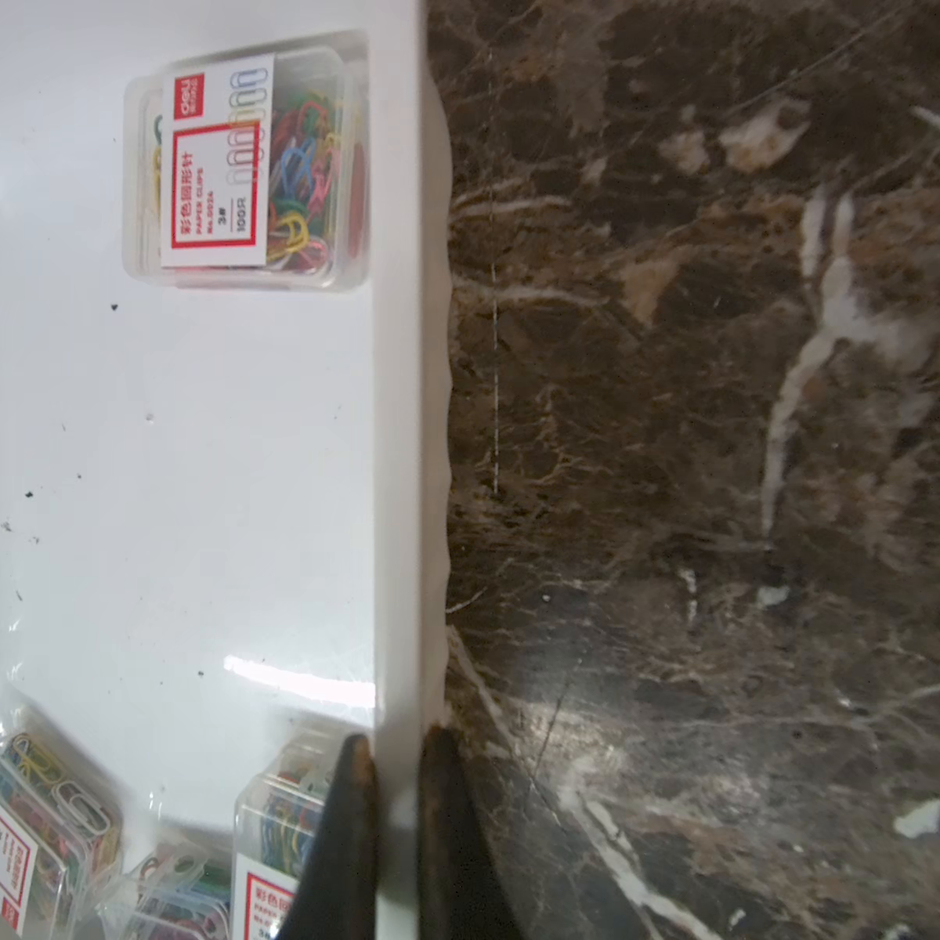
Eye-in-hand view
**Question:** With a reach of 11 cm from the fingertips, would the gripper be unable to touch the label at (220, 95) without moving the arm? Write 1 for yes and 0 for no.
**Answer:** 1

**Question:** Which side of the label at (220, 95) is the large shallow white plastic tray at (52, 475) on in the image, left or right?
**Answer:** left

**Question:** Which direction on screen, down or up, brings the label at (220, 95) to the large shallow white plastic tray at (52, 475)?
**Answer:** down

